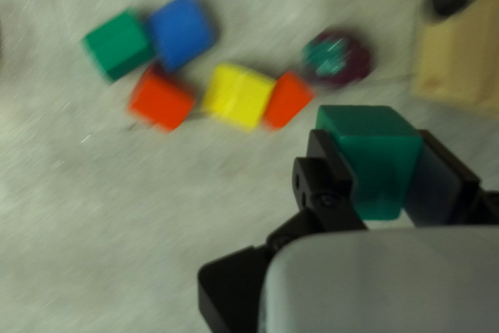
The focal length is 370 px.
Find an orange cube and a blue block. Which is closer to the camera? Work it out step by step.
Orange cube: at (287, 98), depth ≈ 31.0 cm
Blue block: at (180, 30), depth ≈ 27.3 cm
Compare the depths: 27.3 < 31.0
Closer: blue block
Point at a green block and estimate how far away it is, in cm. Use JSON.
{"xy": [369, 138], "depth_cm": 14.2}
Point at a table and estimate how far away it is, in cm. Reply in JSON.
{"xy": [32, 207], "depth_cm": 32.2}
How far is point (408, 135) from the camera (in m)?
0.142
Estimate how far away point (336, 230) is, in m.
0.103
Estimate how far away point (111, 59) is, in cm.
26.3
